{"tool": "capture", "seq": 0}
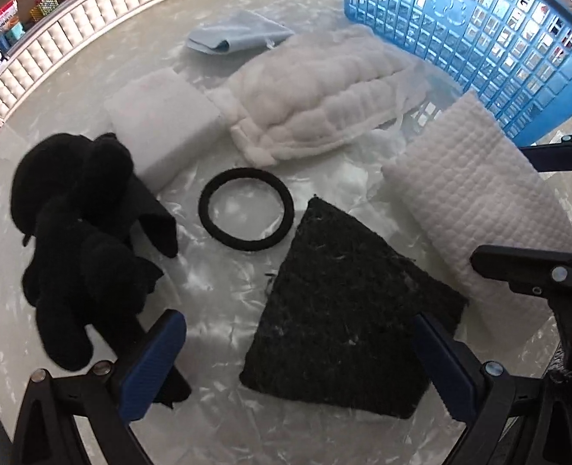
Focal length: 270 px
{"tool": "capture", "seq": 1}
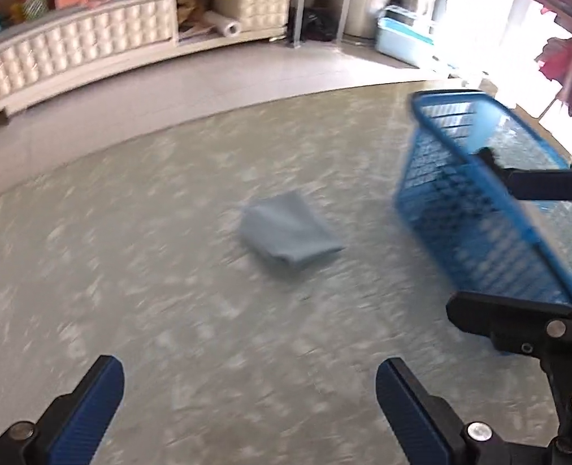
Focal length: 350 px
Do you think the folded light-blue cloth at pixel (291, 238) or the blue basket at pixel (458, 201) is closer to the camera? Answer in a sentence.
When the folded light-blue cloth at pixel (291, 238) and the blue basket at pixel (458, 201) are compared by distance to the camera, the closer is the blue basket.
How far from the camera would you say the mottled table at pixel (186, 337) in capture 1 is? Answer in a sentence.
The mottled table at pixel (186, 337) in capture 1 sits 265 mm from the camera.
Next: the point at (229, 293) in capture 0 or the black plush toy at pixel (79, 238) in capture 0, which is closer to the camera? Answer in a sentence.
Comparing the point at (229, 293) in capture 0 with the black plush toy at pixel (79, 238) in capture 0, the nearer to the camera is the black plush toy at pixel (79, 238) in capture 0.
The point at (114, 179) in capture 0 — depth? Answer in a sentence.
From where the picture was taken, the point at (114, 179) in capture 0 is about 133 mm away.
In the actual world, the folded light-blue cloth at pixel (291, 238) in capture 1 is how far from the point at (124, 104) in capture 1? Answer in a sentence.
The direct distance between the folded light-blue cloth at pixel (291, 238) in capture 1 and the point at (124, 104) in capture 1 works out to 1163 mm.
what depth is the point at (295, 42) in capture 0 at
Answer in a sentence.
The distance between the camera and the point at (295, 42) in capture 0 comes out to 212 mm.
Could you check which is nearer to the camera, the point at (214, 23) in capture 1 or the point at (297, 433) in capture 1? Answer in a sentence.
In the depth comparison of the point at (214, 23) in capture 1 and the point at (297, 433) in capture 1, the closer one is the point at (297, 433) in capture 1.
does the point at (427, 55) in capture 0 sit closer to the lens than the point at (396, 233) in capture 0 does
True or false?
false
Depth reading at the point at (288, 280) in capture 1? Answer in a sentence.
Relative to the camera, the point at (288, 280) in capture 1 sits at a depth of 310 mm.
